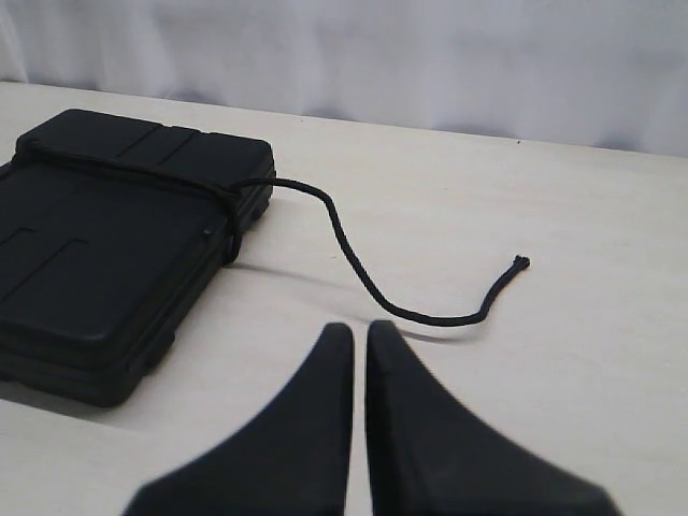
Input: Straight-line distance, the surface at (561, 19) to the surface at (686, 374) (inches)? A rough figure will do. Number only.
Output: 17
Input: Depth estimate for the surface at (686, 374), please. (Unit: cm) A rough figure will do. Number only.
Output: 37
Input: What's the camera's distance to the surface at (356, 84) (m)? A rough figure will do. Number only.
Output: 0.70
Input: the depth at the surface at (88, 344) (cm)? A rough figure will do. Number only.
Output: 27
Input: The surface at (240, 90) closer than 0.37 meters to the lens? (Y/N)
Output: N
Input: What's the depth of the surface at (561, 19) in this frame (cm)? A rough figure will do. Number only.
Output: 61
